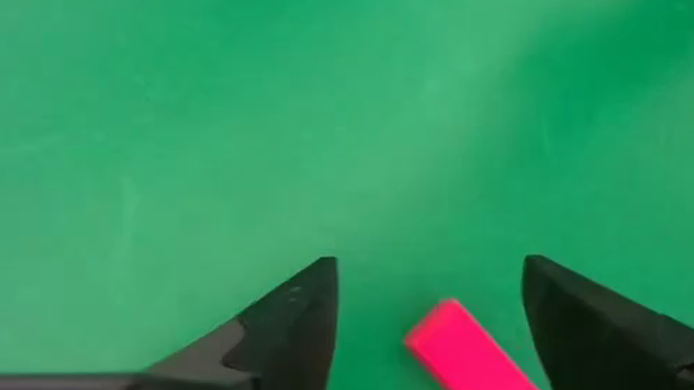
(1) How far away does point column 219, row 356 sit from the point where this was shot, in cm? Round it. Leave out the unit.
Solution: 6
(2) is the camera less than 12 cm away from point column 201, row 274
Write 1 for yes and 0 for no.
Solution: 0
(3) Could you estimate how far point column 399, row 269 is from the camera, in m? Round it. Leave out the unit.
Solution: 0.19
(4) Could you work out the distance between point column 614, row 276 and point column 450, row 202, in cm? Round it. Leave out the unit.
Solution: 9
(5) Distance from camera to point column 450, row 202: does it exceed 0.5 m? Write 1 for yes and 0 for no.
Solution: 0
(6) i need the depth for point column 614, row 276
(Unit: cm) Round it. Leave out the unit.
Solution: 20
